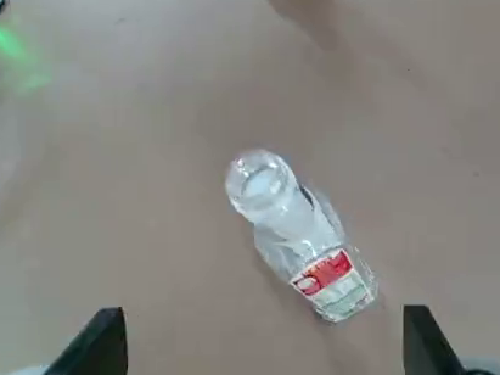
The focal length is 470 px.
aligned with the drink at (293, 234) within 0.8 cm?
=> no
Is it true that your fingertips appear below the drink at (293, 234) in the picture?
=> yes
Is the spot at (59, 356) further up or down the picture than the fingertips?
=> down
